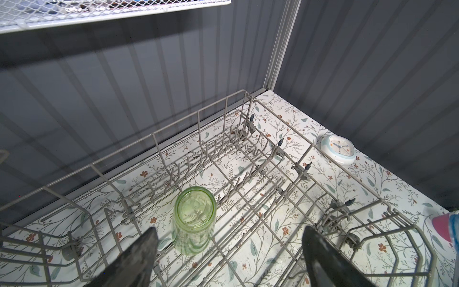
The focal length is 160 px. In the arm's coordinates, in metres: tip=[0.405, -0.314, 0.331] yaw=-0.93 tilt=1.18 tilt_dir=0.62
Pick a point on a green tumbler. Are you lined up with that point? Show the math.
Green tumbler: at (195, 207)
Going straight down, the gripper lands at: (218, 278)
Gap right in the image ~ -0.039 m
Gap up in the image ~ 0.064 m
Image right, in the arm's axes = (cos(yaw), sin(yaw)) = (cos(-0.93), sin(-0.93)) = (0.598, -0.802)
Image up, in the arm's axes = (-sin(yaw), cos(yaw)) = (0.802, 0.598)
Move = gap right * image right + gap up * image up = -0.039 * (0.598, -0.802) + 0.064 * (0.802, 0.598) = (0.028, 0.070) m
Goal = tip + move = (0.405, -0.314) + (0.028, 0.070) = (0.433, -0.244) m
Distance to move = sqrt(0.028**2 + 0.070**2) = 0.075 m
Lined up (within 0.02 m)? 0.075 >= 0.02, so no
